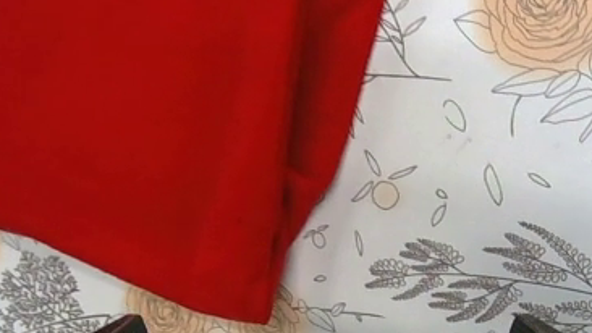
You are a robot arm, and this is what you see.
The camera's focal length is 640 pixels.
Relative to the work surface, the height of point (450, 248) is 0.000m.
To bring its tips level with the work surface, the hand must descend 0.066m.
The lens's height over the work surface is 0.202m.
